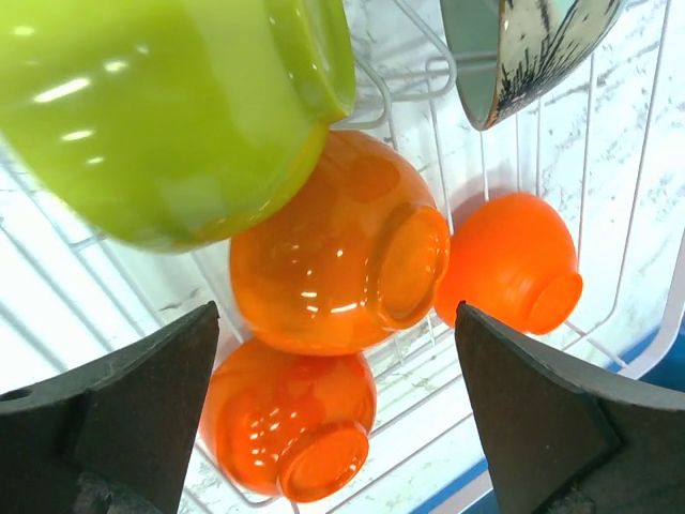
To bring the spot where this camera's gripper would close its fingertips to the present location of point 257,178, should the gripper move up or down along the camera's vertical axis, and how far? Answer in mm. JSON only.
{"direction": "up", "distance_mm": 42}

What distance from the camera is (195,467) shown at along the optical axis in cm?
29.8

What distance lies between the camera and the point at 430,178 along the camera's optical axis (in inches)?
10.92

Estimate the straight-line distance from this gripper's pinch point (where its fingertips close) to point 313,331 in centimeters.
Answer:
3.4

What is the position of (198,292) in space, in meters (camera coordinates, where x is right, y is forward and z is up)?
(-0.081, 0.239, -0.020)

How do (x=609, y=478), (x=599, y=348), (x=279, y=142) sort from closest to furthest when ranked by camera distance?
1. (x=609, y=478)
2. (x=279, y=142)
3. (x=599, y=348)

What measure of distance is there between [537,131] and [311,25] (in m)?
0.26

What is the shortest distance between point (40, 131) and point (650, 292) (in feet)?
2.01

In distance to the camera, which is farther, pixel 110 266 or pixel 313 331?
pixel 110 266

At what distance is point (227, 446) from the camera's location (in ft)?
0.71

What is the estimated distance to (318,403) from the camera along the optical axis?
0.22m

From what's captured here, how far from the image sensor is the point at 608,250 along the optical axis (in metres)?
0.42

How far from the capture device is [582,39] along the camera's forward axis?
12.4 centimetres

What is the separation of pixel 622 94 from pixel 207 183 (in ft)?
1.17

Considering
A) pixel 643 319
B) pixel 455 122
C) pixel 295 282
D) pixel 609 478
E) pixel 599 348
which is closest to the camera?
pixel 609 478

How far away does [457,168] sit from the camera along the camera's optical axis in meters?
0.28

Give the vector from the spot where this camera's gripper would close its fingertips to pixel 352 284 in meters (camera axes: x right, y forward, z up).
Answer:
(0.007, 0.018, 0.010)

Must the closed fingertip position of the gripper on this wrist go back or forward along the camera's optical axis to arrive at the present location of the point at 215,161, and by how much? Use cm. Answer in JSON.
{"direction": "back", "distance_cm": 4.9}

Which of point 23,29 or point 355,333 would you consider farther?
point 355,333

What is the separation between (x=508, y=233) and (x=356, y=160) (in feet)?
0.44

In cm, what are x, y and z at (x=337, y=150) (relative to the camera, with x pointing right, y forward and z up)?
(-0.1, 18.0, 4.6)

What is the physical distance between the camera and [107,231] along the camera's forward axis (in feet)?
0.34

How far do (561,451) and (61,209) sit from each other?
0.21m

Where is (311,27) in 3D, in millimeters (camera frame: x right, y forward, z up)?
(-7, 97, 54)

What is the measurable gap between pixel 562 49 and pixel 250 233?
123 millimetres

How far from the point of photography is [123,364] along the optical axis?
3.62 inches

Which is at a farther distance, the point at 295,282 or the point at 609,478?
the point at 295,282
